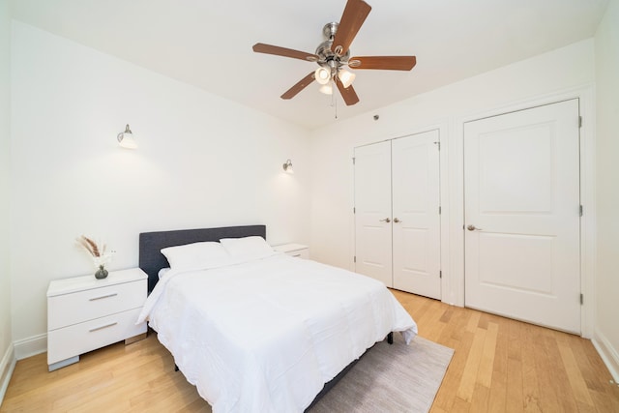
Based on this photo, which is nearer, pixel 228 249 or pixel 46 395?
pixel 46 395

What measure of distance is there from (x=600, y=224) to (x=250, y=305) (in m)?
2.93

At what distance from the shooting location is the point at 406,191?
309 cm

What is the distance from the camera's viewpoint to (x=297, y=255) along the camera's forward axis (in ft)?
11.2

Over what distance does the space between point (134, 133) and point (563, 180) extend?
427 centimetres

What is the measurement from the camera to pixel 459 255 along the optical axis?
8.74 ft

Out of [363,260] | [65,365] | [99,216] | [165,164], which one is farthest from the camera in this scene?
[363,260]

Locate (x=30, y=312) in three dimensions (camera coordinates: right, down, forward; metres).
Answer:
(-2.30, 0.88, 1.83)

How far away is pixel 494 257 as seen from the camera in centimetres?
246

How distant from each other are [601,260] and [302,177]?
3.56 metres

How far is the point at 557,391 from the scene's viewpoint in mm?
1453

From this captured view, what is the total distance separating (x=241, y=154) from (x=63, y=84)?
69.0 inches

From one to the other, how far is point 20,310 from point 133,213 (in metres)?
1.06

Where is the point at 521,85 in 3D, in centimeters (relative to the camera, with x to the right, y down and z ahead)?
(218, -124, 228)

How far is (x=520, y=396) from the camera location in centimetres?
142

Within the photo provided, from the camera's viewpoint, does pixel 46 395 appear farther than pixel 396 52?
No

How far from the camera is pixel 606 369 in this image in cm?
161

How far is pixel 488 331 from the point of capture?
2160 millimetres

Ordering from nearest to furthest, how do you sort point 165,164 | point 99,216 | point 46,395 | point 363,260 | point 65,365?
point 46,395 → point 65,365 → point 99,216 → point 165,164 → point 363,260

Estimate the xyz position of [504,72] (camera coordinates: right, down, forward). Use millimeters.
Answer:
(2071, -1429, 2361)

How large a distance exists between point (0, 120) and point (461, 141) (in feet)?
13.7

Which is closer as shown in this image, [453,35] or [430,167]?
[453,35]

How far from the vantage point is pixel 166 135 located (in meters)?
2.54
